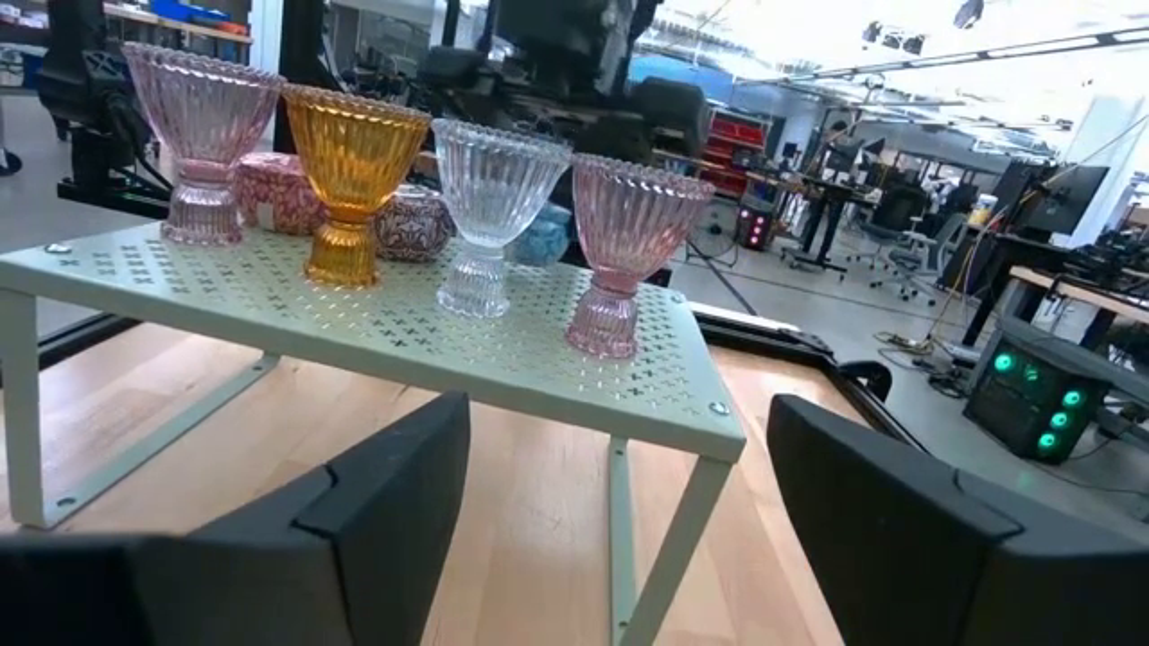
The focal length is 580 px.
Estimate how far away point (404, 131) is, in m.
0.27
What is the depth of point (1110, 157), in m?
3.27
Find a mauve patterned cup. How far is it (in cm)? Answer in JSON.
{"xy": [280, 207], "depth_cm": 34.2}
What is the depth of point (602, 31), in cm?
32.1
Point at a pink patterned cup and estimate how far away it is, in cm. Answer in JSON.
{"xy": [640, 203], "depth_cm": 24.8}
